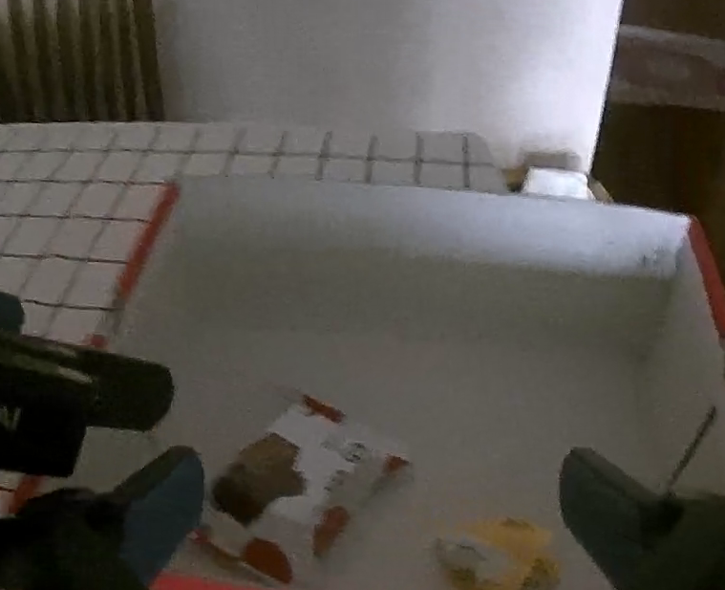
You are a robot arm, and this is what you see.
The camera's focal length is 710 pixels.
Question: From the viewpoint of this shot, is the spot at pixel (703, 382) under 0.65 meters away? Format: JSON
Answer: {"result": true}

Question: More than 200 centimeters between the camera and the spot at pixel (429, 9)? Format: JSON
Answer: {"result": false}

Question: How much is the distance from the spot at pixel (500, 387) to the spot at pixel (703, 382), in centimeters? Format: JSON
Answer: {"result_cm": 12.4}

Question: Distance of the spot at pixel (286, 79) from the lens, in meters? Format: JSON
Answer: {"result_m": 1.258}

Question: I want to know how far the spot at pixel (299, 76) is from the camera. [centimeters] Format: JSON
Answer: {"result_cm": 125.2}

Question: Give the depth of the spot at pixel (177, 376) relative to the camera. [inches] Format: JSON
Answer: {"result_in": 15.6}

